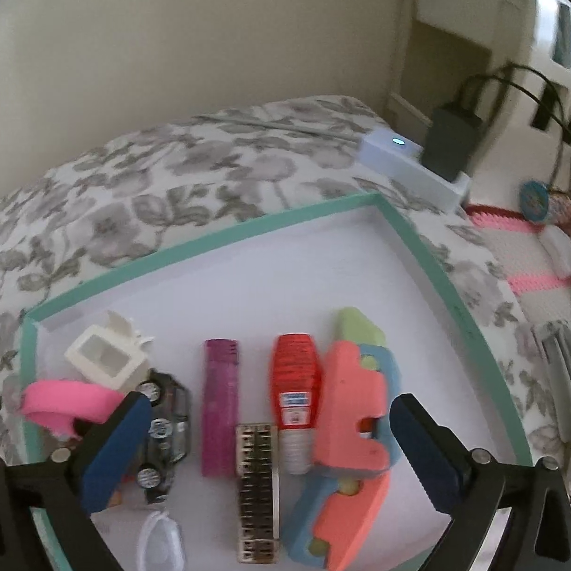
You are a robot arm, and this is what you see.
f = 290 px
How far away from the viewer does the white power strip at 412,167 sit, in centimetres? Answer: 22.3 cm.
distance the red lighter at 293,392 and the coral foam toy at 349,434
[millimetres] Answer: 39 mm.
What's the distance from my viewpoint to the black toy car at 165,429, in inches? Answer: 5.0 in.
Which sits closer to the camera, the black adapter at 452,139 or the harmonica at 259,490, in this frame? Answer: The harmonica.
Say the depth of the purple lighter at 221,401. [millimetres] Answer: 150 mm.
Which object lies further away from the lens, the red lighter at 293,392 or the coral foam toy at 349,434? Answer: The red lighter.
